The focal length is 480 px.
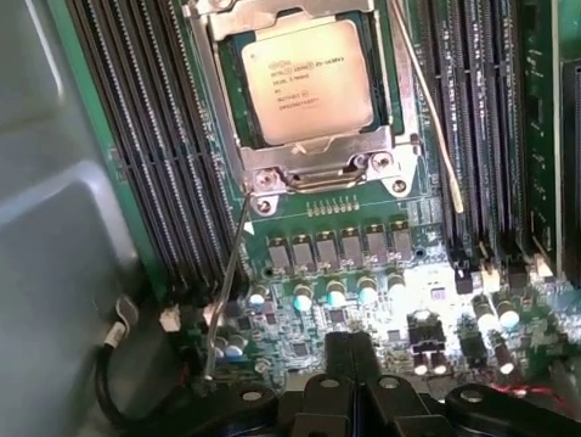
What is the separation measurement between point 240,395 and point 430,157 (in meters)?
0.12

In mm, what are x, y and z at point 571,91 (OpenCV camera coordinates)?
(99, -45, 161)

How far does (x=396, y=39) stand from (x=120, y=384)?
0.17 metres

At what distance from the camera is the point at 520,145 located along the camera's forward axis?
0.17 m

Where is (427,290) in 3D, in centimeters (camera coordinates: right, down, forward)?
(6.1, 3.2, 21.0)

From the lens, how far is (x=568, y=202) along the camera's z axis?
181mm

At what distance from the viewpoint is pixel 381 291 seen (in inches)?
8.36

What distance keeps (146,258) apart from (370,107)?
12.2 cm

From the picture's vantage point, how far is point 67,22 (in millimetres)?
181

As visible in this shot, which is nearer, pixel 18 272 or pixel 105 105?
pixel 18 272

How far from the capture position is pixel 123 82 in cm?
18.7

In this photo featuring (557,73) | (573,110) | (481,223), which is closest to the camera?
(557,73)

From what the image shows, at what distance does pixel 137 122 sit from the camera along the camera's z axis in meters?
0.19

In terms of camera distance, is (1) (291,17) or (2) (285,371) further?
(2) (285,371)

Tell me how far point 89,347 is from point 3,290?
0.162 feet

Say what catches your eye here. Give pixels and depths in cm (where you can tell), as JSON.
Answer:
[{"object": "thin wire lever", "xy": [230, 279]}, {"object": "cpu", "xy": [308, 80], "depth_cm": 17.1}]

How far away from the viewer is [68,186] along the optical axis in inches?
7.40

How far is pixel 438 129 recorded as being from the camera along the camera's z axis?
174mm
